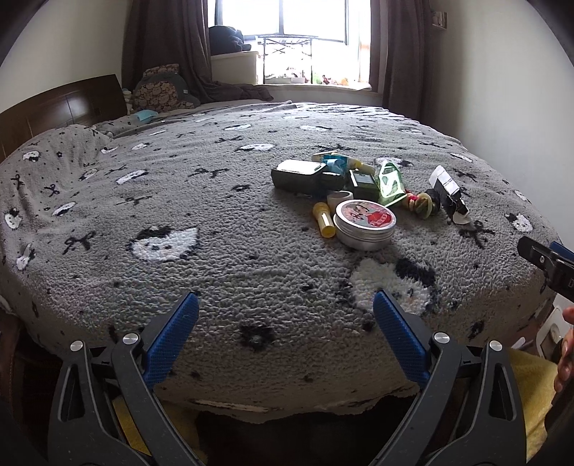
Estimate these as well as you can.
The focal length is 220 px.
> Looking at this photo, what's the depth of the point at (427,245)?
Approx. 219 mm
> Check whether the distance from the camera to the point at (396,290) is below 500 mm.
Yes
> What's the distance from my viewpoint to the point at (108,248)?
Approx. 226 mm
> Say whether the point at (192,169) is located less than 700 mm from the camera that shot this.
Yes
> The point at (214,313) to the point at (396,290), how far?
Approx. 164 mm
> The point at (377,120) is it farther from camera than the point at (264,91)?
No
